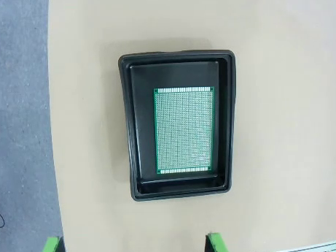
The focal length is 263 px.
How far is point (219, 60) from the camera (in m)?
0.295
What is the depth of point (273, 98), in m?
0.332
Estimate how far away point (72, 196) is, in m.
0.390
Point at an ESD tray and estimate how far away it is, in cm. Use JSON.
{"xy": [128, 127], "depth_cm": 31.2}
